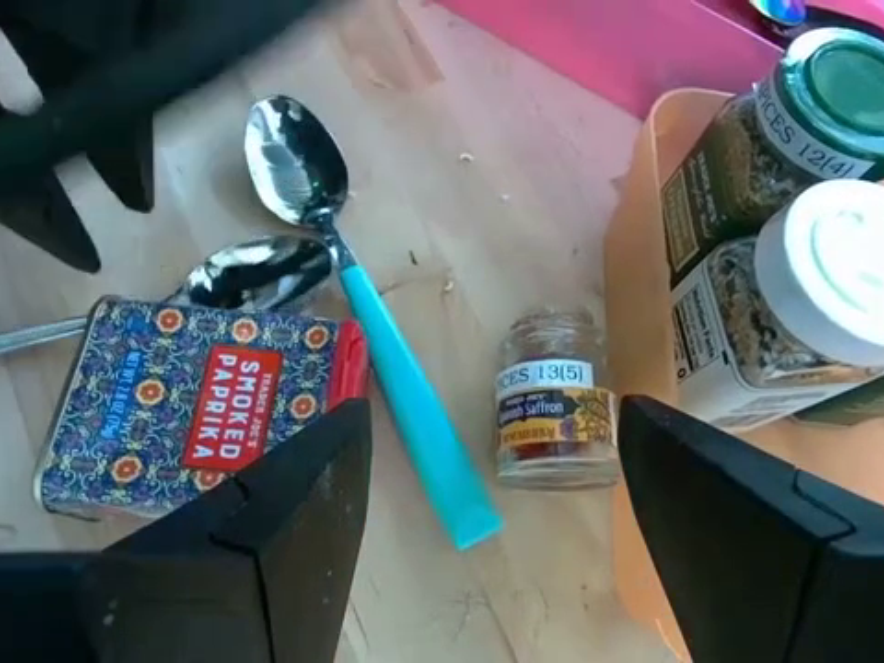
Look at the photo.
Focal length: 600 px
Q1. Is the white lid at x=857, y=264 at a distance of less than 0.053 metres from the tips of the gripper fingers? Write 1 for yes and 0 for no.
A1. 0

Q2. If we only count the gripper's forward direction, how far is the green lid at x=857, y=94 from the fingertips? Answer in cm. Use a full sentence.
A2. For the fingertips to be even with the green lid at x=857, y=94, the arm must advance 7.5 centimetres.

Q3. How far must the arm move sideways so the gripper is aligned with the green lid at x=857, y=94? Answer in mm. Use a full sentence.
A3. The left/right gap between the gripper fingers and the green lid at x=857, y=94 measures 96 millimetres right.

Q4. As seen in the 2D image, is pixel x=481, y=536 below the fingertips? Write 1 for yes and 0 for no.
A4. 1.

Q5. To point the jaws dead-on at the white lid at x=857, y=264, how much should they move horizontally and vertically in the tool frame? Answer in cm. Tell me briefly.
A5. Move the gripper 8.1 centimetres right and 2.2 centimetres up.

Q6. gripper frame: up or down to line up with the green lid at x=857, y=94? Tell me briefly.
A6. Move the gripper up.

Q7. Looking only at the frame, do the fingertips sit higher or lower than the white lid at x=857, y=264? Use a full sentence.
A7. The fingertips are lower in the frame.

